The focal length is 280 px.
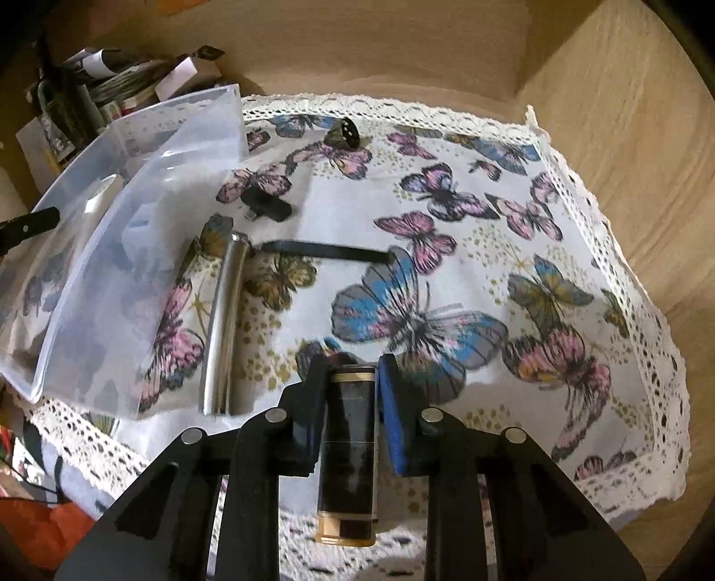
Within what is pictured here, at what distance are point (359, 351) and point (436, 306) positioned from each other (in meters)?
0.05

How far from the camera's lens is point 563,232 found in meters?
0.19

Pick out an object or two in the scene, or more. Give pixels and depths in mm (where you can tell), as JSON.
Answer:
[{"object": "black adapter", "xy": [268, 206], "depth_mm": 183}, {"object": "black strap", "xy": [322, 250], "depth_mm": 163}, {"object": "bin", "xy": [134, 250]}, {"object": "silver tube", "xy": [224, 322], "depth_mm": 127}, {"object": "cloth", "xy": [447, 250], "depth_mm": 170}]

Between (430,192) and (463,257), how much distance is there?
69 mm

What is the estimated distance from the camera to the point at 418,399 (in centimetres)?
8.8

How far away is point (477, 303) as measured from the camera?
0.486ft

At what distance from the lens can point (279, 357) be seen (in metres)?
0.13

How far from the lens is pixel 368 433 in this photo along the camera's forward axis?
0.307ft

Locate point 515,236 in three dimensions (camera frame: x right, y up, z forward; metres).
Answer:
(0.126, 0.046, 0.183)

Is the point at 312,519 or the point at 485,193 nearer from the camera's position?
the point at 312,519

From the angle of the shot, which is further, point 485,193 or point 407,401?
point 485,193

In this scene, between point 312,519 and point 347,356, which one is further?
point 347,356

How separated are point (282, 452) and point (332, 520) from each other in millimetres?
35

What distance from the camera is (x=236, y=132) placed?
200 millimetres

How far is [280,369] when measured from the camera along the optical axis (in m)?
0.13

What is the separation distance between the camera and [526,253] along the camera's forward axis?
0.17 meters

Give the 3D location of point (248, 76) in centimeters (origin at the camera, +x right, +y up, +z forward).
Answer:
(-15.2, 32.2, 28.6)

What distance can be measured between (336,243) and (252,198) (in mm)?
78
